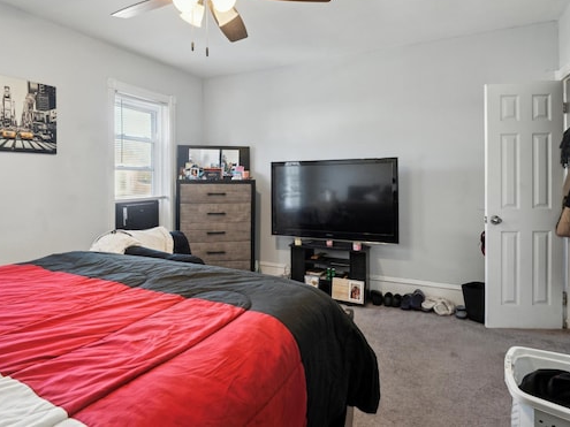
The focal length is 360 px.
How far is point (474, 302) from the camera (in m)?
3.18
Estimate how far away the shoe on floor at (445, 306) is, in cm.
338.5
